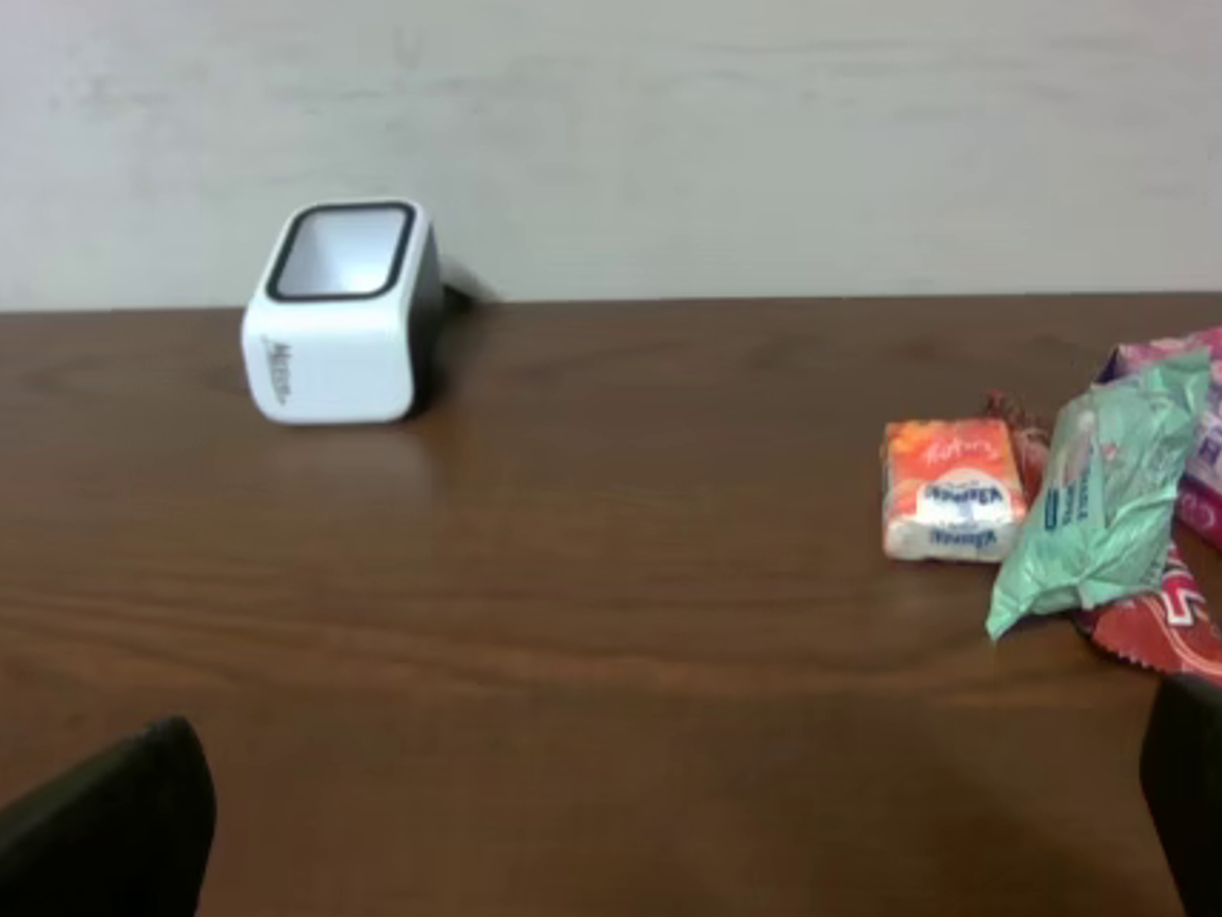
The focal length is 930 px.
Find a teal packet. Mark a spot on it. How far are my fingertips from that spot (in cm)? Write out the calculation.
Where the fingertips would meet: at (649, 782), depth ≈ 9.5 cm
Teal packet: at (1089, 558), depth ≈ 31.2 cm
Ahead = object depth - fingertip depth = 31.2 - 9.5 = 21.7 cm
Right of the fingertips ≈ 14.8 cm
Down from the fingertips ≈ 0.5 cm
Total distance = √(ahead² + right² + down²) = √(21.7² + 14.8² + 0.5²) = 26.3 cm
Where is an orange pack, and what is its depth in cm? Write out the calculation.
Position in the image: (955, 501)
Opposite edges: (886, 489), (1023, 489)
Apparent span = 1023 - 886 = 137 px
Real span ≈ 5.3 cm
Distance from the camera = focal length · real span / apparent span = 930 · 5.3 / 137 = 36.0 cm
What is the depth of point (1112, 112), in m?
0.533
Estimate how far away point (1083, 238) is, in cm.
57.0
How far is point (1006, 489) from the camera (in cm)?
36.3
